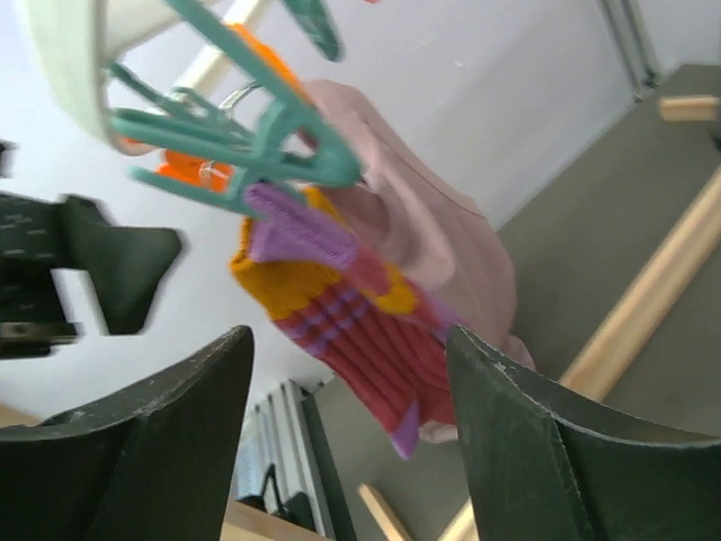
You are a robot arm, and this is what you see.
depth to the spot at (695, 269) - 415 millimetres
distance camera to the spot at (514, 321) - 516 millimetres
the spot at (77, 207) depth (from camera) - 267 millimetres
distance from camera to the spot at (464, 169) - 657 millimetres
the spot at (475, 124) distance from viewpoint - 628 millimetres
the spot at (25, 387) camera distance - 626 millimetres
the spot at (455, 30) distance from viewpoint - 559 millimetres
